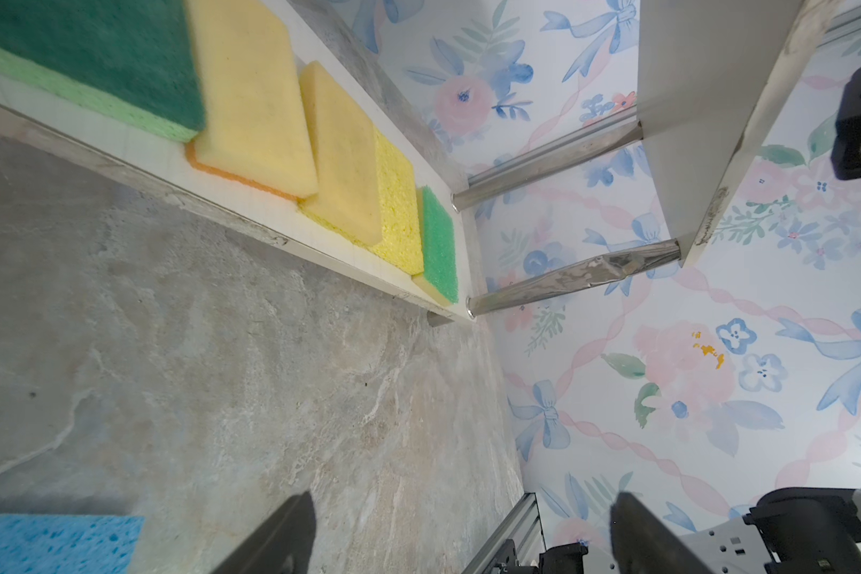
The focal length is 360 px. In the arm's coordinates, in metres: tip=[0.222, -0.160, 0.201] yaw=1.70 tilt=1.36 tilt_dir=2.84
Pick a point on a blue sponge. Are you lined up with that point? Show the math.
Blue sponge: pixel (37, 564)
Where the gripper would land if lowered straight down: (96, 547)
Offset right in the image ≈ -0.017 m
Offset up in the image ≈ -0.007 m
Image right, in the arm's axes = (cos(yaw), sin(yaw)) = (cos(1.70), sin(1.70)) = (-0.129, 0.992)
Image up, in the arm's axes = (-sin(yaw), cos(yaw)) = (-0.992, -0.129)
Move = offset right * image right + offset up * image up = -0.017 * (-0.129, 0.992) + (-0.007) * (-0.992, -0.129) = (0.009, -0.016) m
Target = tip + move = (0.222, -0.160) + (0.009, -0.016) = (0.231, -0.176) m
Distance to move = sqrt(0.009^2 + (-0.016)^2) = 0.018 m
Lined up (within 0.02 m)? 0.018 < 0.02, so yes
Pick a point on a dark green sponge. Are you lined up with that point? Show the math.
Dark green sponge: pixel (91, 38)
Where the gripper would land if lowered straight down: (96, 547)
Offset right in the image ≈ -0.109 m
Offset up in the image ≈ 0.150 m
Image right, in the arm's axes = (cos(yaw), sin(yaw)) = (cos(1.70), sin(1.70)) = (-0.129, 0.992)
Image up, in the arm's axes = (-sin(yaw), cos(yaw)) = (-0.992, -0.129)
Move = offset right * image right + offset up * image up = -0.109 * (-0.129, 0.992) + 0.150 * (-0.992, -0.129) = (-0.135, -0.127) m
Target = tip + move = (0.222, -0.160) + (-0.135, -0.127) = (0.087, -0.287) m
Distance to move = sqrt((-0.135)^2 + (-0.127)^2) = 0.185 m
Lined up (within 0.02 m)? 0.185 >= 0.02, so no
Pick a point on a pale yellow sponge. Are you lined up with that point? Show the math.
Pale yellow sponge: pixel (343, 206)
Where the gripper would land if lowered straight down: (96, 547)
Offset right in the image ≈ 0.021 m
Offset up in the image ≈ 0.196 m
Image right, in the arm's axes = (cos(yaw), sin(yaw)) = (cos(1.70), sin(1.70)) = (-0.129, 0.992)
Image up, in the arm's axes = (-sin(yaw), cos(yaw)) = (-0.992, -0.129)
Move = offset right * image right + offset up * image up = 0.021 * (-0.129, 0.992) + 0.196 * (-0.992, -0.129) = (-0.197, -0.004) m
Target = tip + move = (0.222, -0.160) + (-0.197, -0.004) = (0.025, -0.164) m
Distance to move = sqrt((-0.197)^2 + (-0.004)^2) = 0.197 m
Lined up (within 0.02 m)? 0.197 >= 0.02, so no
